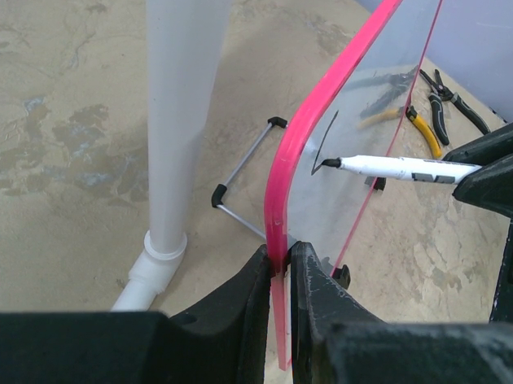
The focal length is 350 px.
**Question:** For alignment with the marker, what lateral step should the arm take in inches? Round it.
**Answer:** Looks like 2 in to the right.

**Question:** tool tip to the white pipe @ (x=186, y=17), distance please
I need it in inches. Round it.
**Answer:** My estimate: 4 in.

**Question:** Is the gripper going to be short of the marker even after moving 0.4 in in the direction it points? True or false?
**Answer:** true

